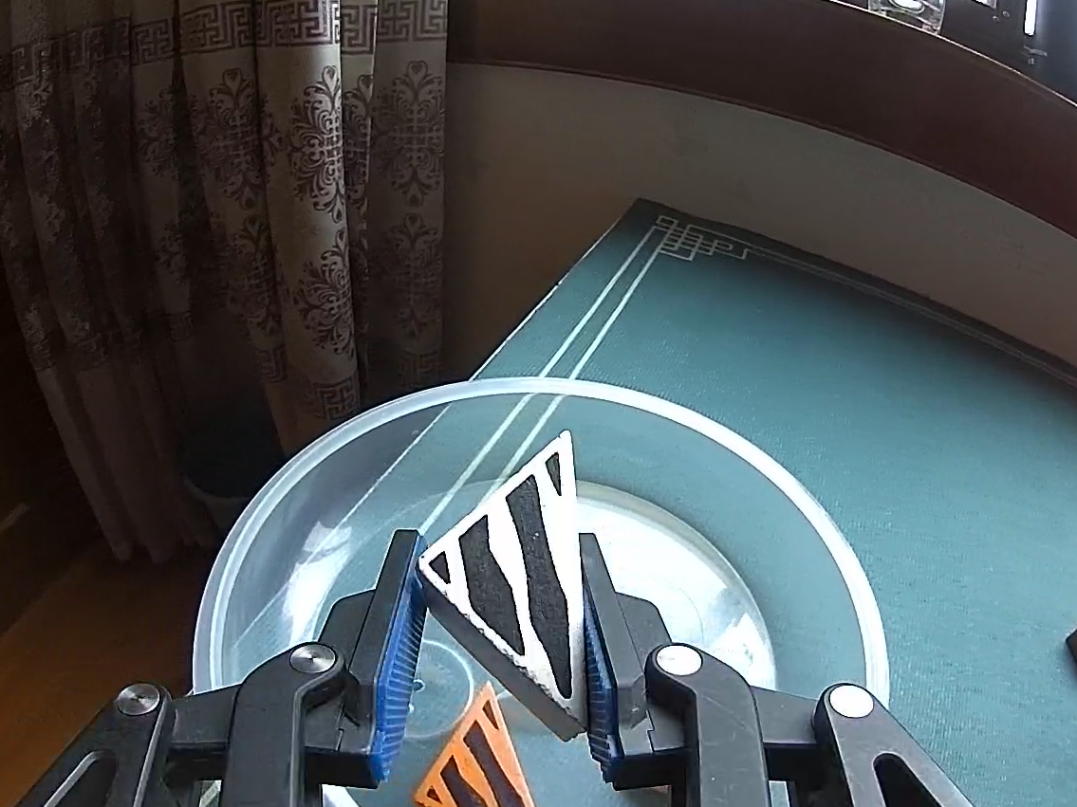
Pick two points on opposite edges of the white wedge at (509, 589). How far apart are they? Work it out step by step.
Real size ≈ 2.4 cm
Opposite edges: (441, 596), (583, 583)
Apparent size = √((583 - 441)² + (596 - 583)²) = 143 px
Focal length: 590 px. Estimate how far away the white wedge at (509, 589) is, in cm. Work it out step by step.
Depth = focal length · real size / apparent size = 590 · 2.4 / 143 = 9.9 cm
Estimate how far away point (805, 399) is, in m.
0.31
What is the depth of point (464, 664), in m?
0.18
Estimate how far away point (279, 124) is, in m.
0.47
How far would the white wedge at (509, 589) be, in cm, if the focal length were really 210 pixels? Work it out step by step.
Depth = focal length · real size / apparent size = 210 · 2.4 / 143 = 3.5 cm
